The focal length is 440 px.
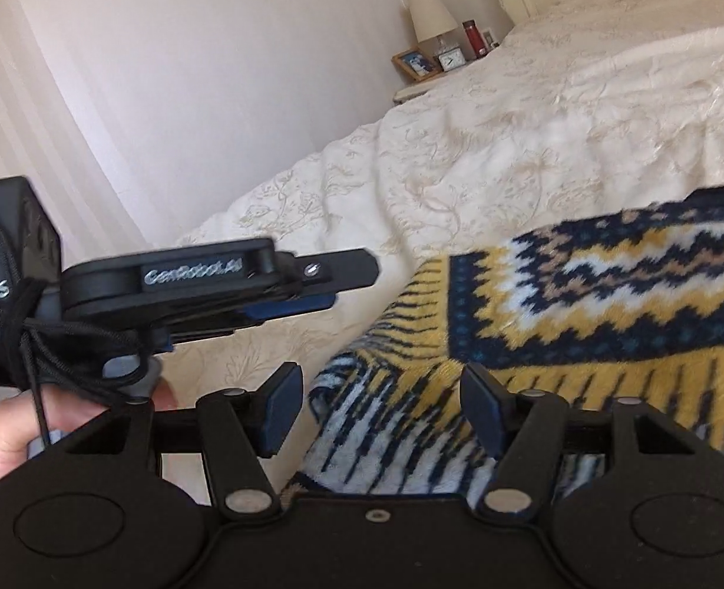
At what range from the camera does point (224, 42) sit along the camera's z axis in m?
1.36

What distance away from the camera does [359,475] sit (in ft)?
0.55

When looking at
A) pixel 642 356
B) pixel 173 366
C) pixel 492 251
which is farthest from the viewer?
pixel 173 366

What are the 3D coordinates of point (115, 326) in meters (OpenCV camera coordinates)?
(-0.089, 0.013, 0.140)

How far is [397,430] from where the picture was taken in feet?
0.58

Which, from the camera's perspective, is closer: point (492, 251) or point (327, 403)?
point (327, 403)

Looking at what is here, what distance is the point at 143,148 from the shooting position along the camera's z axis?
125.2 cm

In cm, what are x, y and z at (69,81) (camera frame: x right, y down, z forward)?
(-94.4, -65.6, 104.6)

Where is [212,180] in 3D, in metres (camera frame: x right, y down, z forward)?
(-0.522, -0.388, 1.427)

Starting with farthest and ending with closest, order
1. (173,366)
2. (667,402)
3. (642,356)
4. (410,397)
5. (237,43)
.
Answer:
1. (237,43)
2. (173,366)
3. (410,397)
4. (642,356)
5. (667,402)

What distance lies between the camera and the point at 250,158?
150.9 centimetres

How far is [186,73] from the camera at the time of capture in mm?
1298

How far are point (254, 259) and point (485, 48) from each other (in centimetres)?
200.8

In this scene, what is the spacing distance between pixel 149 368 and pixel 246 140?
149.4cm

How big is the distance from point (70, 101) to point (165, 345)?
137.6cm

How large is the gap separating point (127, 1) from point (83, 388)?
5.185ft

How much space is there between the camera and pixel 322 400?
0.21 metres

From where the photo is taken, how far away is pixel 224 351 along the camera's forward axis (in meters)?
0.38

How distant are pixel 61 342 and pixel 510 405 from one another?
0.15 metres

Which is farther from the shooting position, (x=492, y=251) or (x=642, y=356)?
(x=492, y=251)

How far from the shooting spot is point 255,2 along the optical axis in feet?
4.62

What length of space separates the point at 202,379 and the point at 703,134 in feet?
1.71

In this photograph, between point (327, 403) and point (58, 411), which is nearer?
point (58, 411)
